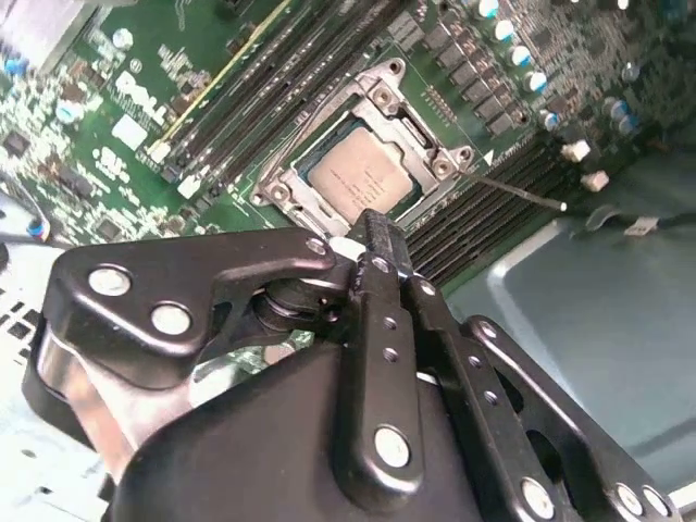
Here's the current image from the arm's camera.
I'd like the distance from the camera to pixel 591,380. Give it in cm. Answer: 17.0 centimetres
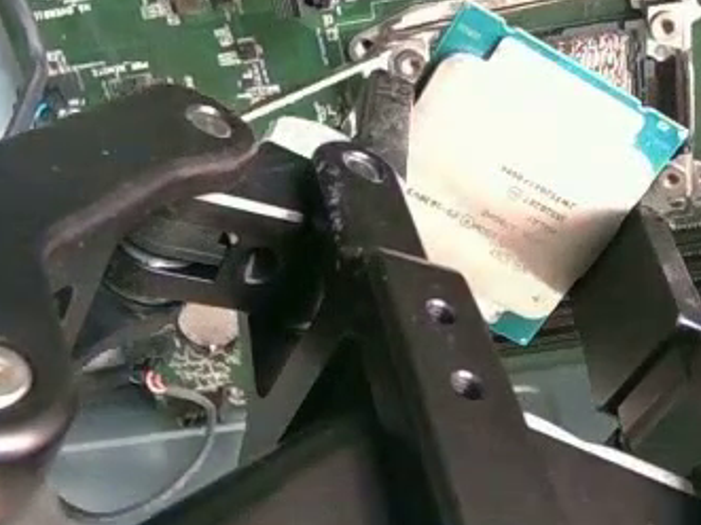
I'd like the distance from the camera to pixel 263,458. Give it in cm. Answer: 7.6 centimetres
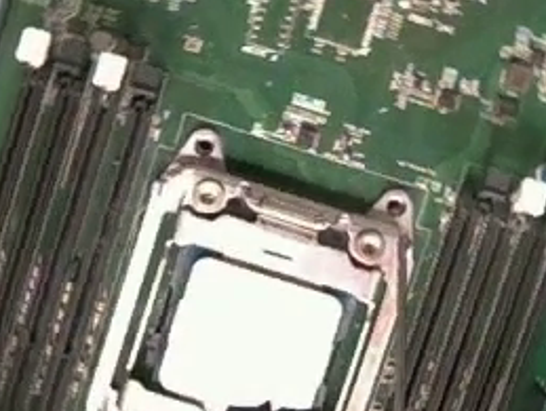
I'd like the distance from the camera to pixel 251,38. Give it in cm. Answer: 23.1 centimetres
